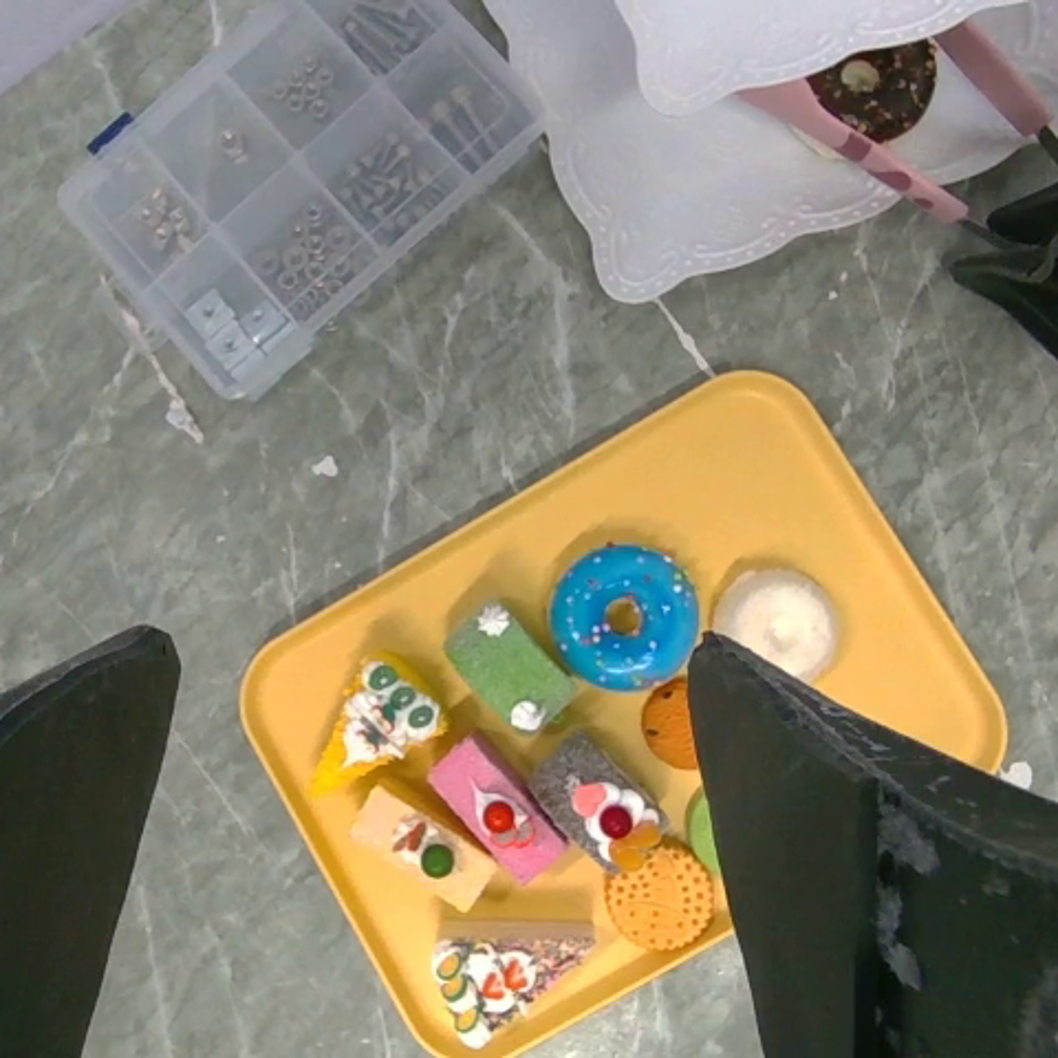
### need width of the blue donut near (627,574)
Measure in inches.
2.6 inches

### So how far is the chocolate donut near (873,89) from the blue donut near (627,574) in inches?
9.9 inches

### i need the depth for the chocolate donut near (873,89)
Measure in inches.
17.1 inches

